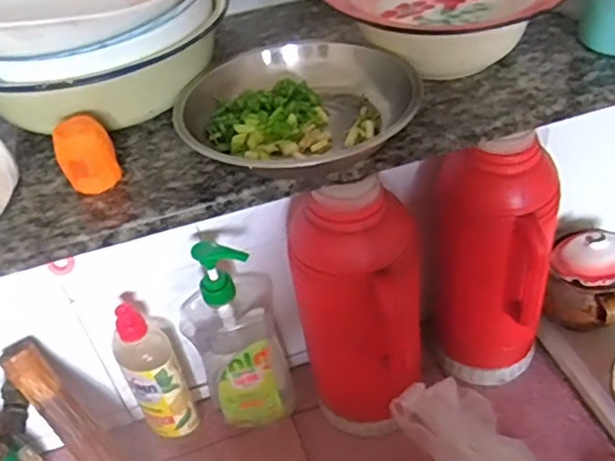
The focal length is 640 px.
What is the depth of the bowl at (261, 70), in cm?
45.1
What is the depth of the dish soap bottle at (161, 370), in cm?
73.4
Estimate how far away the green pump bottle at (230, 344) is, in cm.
73.5
